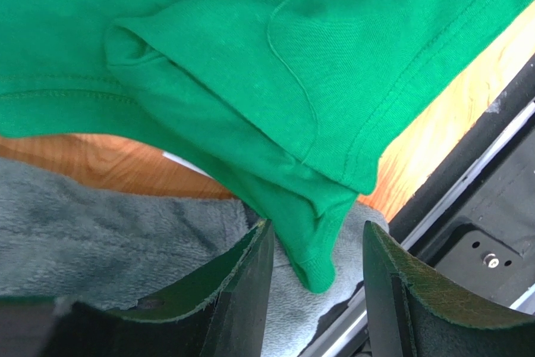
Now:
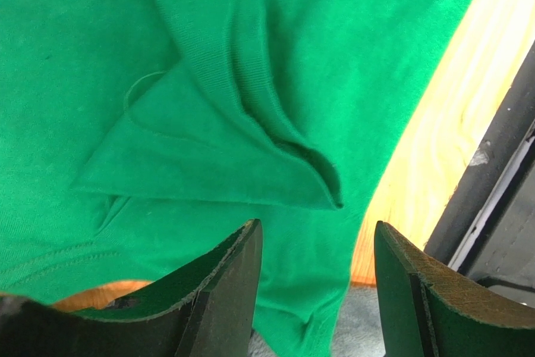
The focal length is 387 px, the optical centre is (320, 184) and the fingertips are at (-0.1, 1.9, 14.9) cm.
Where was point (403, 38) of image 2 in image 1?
out of view
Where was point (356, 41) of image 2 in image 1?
out of view
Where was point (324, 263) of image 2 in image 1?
[345, 165]
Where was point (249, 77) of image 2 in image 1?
out of view
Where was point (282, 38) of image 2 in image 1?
out of view
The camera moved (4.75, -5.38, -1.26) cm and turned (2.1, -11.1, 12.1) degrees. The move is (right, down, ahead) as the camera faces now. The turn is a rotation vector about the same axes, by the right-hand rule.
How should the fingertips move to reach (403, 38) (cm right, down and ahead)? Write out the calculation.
Match in image 1: out of view, so can't triangulate
Depth ≈ 17.7 cm
Right of the camera = (x − centre x) × depth ÷ focal length = (403 − 320) × 17.7 ÷ 387 = 3.8 cm
Down from the camera = (y − centre y) × depth ÷ focal length = (38 − 184) × 17.7 ÷ 387 = -6.7 cm
Offset = (right, down, depth) − fingertips = (3.8, -6.7, 17.7) − (-0.1, 1.9, 14.9) = (3.9, -8.6, 2.8) cm
Is that point where the fingertips would close? no
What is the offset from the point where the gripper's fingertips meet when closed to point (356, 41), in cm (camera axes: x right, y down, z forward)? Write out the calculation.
Match in image 1: out of view, so can't triangulate
Depth ≈ 17.4 cm
Right of the camera = (x − centre x) × depth ÷ focal length = (356 − 320) × 17.4 ÷ 387 = 1.6 cm
Down from the camera = (y − centre y) × depth ÷ focal length = (41 − 184) × 17.4 ÷ 387 = -6.4 cm
Offset = (right, down, depth) − fingertips = (1.6, -6.4, 17.4) − (-0.1, 1.9, 14.9) = (1.7, -8.3, 2.5) cm
Is that point where the fingertips would close? no
